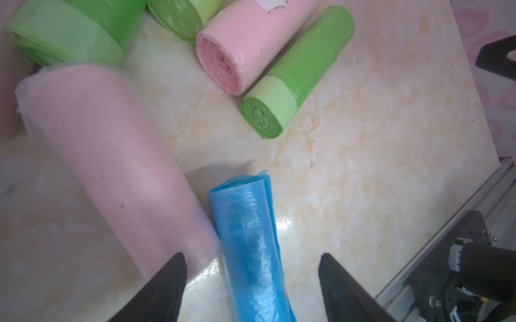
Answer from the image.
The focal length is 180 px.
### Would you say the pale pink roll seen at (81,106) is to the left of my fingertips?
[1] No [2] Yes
[2]

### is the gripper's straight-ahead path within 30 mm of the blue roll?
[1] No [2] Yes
[2]

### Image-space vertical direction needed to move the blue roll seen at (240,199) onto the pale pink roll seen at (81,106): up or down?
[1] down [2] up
[2]

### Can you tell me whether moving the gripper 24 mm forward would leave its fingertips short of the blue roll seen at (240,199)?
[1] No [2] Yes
[2]

